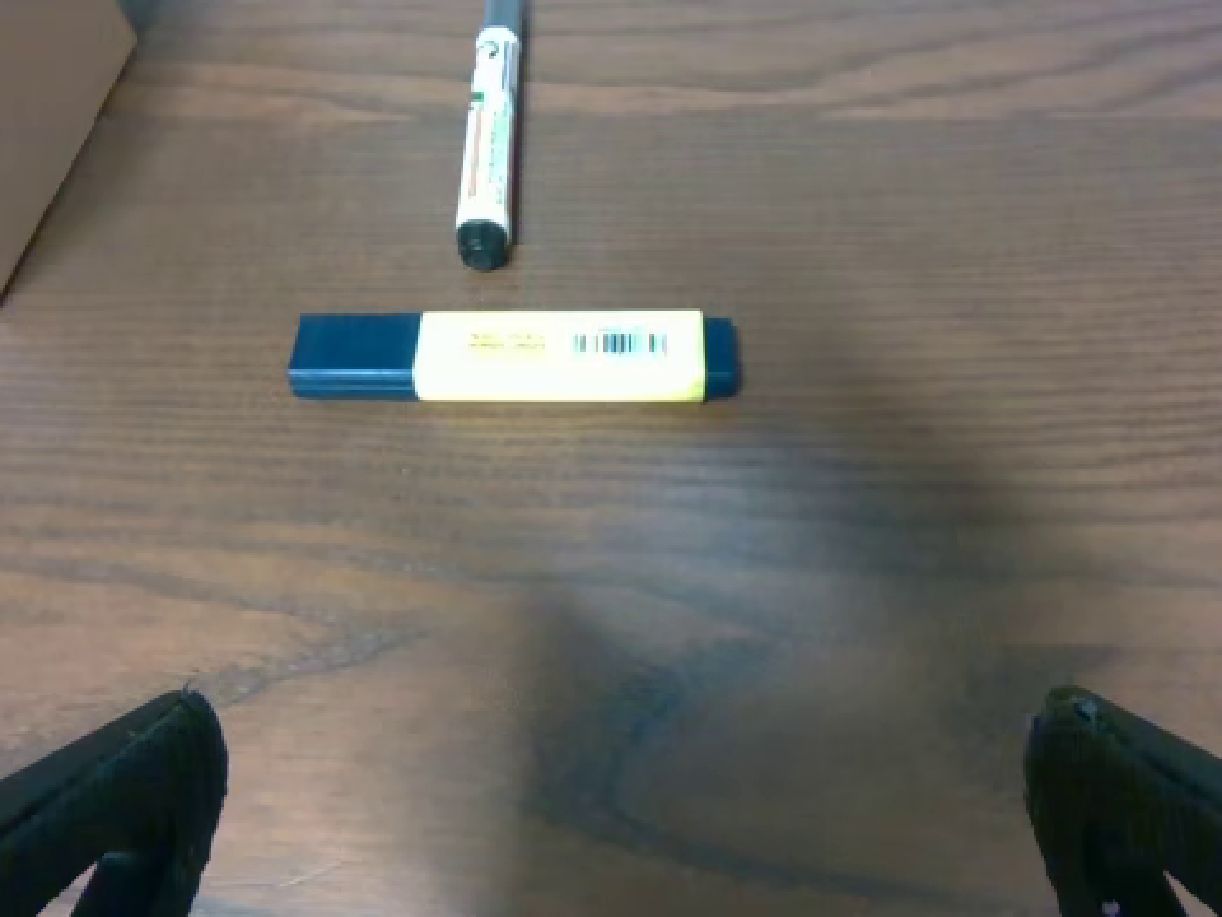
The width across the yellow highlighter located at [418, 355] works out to 2.4 cm.
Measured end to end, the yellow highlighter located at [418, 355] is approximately 11.6 cm.
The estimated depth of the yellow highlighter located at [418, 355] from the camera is 21.5 cm.
